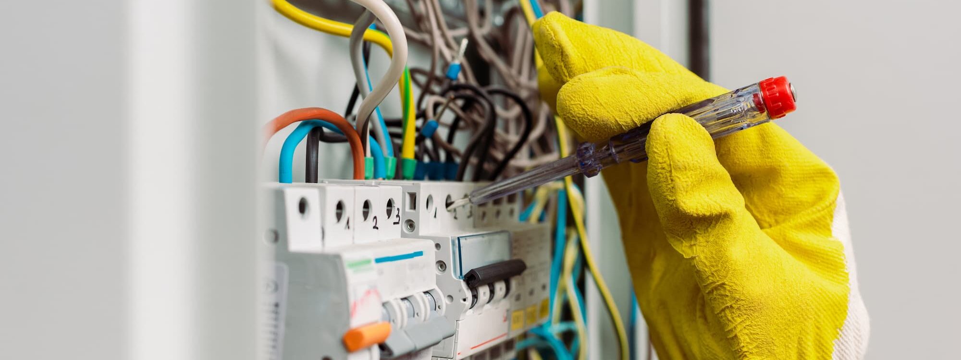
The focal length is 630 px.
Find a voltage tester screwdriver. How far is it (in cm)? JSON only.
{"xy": [634, 139], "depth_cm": 30.5}
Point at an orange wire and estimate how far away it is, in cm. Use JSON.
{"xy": [324, 117], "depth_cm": 30.3}
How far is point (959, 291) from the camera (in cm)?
38.0
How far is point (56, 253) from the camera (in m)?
0.183
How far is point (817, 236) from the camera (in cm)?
32.5
